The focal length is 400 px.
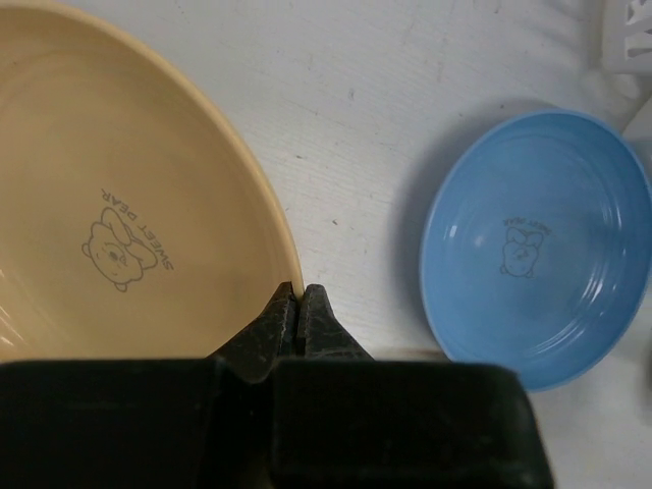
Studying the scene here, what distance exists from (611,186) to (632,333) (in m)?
0.13

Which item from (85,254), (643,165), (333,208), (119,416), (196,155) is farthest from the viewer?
(643,165)

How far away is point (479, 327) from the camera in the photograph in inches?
11.42

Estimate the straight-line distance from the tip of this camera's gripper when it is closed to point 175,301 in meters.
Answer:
0.06

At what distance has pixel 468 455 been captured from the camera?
1.17 inches

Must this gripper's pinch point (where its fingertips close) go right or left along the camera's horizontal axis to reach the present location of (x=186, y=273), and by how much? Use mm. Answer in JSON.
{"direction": "left", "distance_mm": 49}

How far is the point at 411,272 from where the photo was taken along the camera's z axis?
279 mm

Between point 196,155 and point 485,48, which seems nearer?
point 196,155

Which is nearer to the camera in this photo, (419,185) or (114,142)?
(114,142)

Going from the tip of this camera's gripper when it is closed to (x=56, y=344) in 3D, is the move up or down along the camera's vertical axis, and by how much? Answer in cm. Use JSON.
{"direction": "down", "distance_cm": 2.8}

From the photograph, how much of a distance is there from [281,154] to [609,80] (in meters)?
0.26

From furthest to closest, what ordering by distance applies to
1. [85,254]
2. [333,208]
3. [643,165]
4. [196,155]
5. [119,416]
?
1. [643,165]
2. [333,208]
3. [85,254]
4. [196,155]
5. [119,416]

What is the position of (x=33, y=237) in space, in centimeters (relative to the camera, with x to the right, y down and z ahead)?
(-12.5, -0.5, 17.3)

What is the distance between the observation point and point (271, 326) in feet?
0.33

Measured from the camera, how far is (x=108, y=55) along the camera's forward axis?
13.4 cm

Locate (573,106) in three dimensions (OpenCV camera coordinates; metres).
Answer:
(0.191, -0.106, 0.296)

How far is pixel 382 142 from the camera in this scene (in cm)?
26.1

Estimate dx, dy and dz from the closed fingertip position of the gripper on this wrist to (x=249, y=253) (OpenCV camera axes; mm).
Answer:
(-22, -15, 7)

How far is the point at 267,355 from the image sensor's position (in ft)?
0.27

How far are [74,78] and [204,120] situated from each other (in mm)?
51

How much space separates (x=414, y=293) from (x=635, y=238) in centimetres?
18.3

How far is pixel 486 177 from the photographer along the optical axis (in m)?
0.28

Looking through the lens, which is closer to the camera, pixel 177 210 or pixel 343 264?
pixel 177 210

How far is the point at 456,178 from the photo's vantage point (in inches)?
10.80

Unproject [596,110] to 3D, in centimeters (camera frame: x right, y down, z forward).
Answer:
(21.3, -10.5, 30.2)
